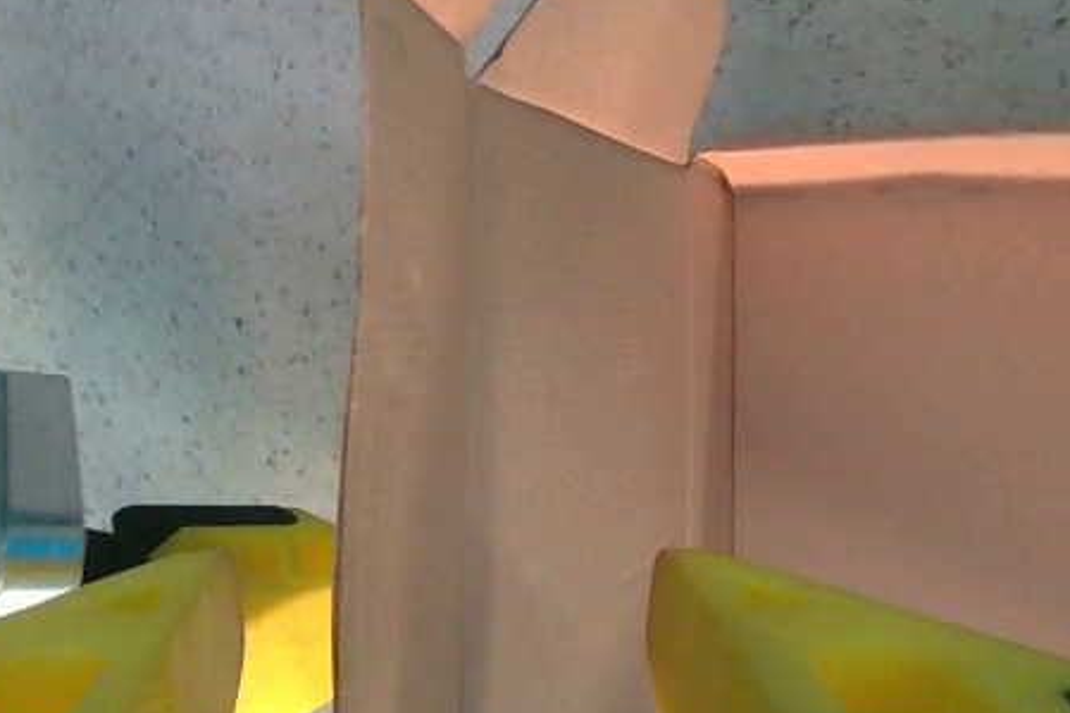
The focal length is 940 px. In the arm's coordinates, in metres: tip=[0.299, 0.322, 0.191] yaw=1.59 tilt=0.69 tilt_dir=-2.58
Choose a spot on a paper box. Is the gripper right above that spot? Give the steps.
Paper box: at (885, 370)
Going straight down, the gripper lands at: (637, 478)
Offset right in the picture ~ 0.047 m
Offset up in the picture ~ 0.019 m
Picture right, in the arm's axes = (cos(yaw), sin(yaw)) = (cos(1.59), sin(1.59)) = (-0.019, 1.000)
Picture up, in the arm's axes = (-sin(yaw), cos(yaw)) = (-1.000, -0.019)
Move = offset right * picture right + offset up * picture up = 0.047 * (-0.019, 1.000) + 0.019 * (-1.000, -0.019) = (-0.020, 0.047) m
Goal = tip + move = (0.299, 0.322) + (-0.020, 0.047) = (0.279, 0.369) m
Length of the move = sqrt((-0.020)**2 + 0.047**2) = 0.051 m
Lined up (within 0.02 m)? 0.051 >= 0.02, so no
